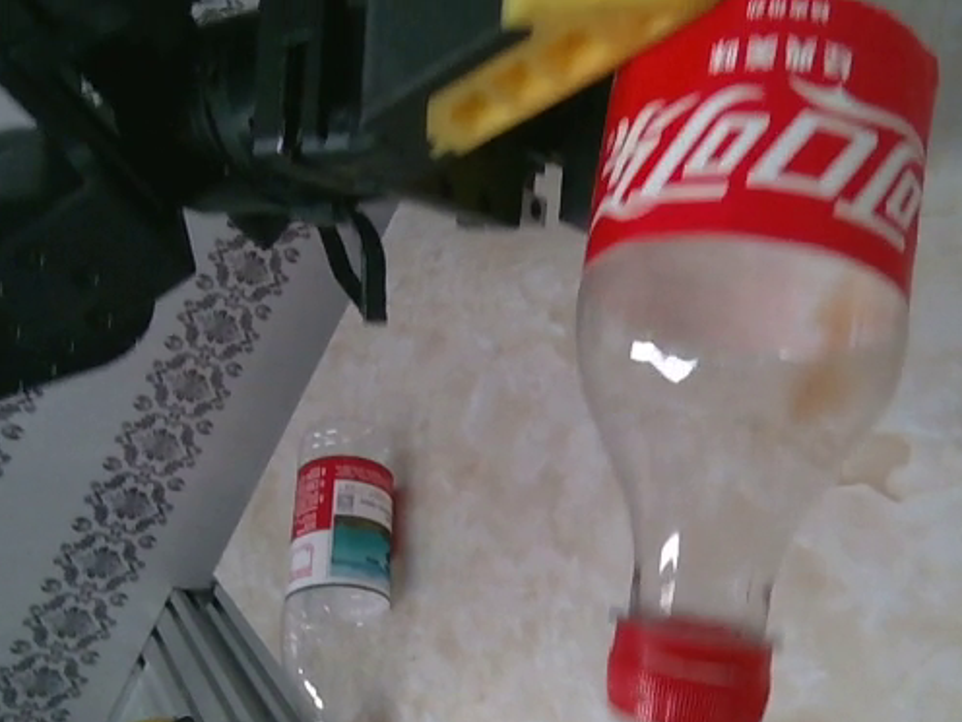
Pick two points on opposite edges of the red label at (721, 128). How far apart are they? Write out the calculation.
Physical size ≈ 5.7 cm
Opposite edges: (610, 116), (926, 151)
Size in pixels = √((926 - 610)² + (151 - 116)²) = 318 px
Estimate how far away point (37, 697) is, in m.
0.674
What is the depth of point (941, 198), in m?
0.332
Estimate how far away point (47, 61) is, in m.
0.197
